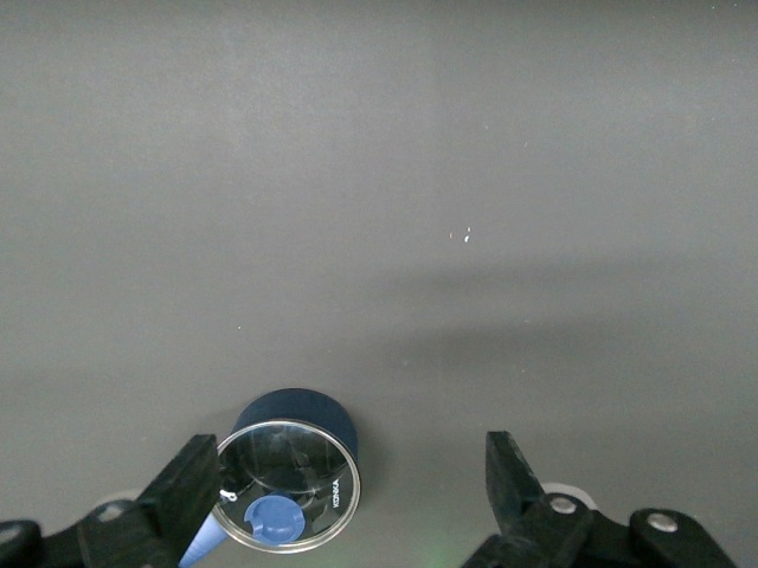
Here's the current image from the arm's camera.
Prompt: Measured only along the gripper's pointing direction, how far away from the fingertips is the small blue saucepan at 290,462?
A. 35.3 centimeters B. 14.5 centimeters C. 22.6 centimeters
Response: A.

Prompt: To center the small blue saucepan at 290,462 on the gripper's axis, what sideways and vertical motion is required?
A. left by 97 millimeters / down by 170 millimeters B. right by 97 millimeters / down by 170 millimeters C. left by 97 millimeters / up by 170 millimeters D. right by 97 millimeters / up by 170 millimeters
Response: A.

